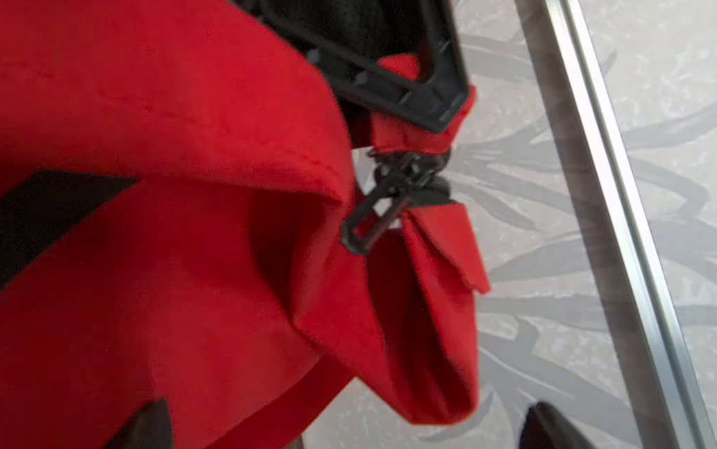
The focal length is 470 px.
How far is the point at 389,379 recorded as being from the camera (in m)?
0.135

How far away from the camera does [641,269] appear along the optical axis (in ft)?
1.488

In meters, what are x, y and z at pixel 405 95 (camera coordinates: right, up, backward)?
(0.011, 0.031, -0.115)

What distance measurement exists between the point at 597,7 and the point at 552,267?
0.261m

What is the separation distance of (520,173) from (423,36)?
0.435 meters

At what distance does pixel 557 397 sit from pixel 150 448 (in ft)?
1.692

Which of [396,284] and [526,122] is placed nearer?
[396,284]

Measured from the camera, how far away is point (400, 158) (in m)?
0.124

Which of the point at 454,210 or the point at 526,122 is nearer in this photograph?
the point at 454,210

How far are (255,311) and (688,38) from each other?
0.520 metres

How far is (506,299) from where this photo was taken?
0.532 metres

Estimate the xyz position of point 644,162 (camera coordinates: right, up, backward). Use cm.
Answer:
(28.7, 6.0, -47.8)

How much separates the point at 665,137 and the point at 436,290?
0.466 metres

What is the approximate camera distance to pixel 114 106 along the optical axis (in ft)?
0.202

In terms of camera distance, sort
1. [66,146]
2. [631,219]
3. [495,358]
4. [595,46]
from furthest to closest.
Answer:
[495,358] > [595,46] > [631,219] > [66,146]

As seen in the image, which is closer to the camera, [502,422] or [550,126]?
[550,126]

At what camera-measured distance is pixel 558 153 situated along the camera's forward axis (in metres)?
0.501

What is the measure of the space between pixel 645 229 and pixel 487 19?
10.14 inches

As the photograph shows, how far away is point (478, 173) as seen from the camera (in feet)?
1.738

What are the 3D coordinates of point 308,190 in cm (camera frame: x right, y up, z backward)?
(-1.0, 0.7, -8.9)

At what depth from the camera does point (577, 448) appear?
8.3 centimetres

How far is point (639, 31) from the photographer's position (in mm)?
468

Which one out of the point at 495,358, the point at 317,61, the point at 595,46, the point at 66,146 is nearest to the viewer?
the point at 66,146
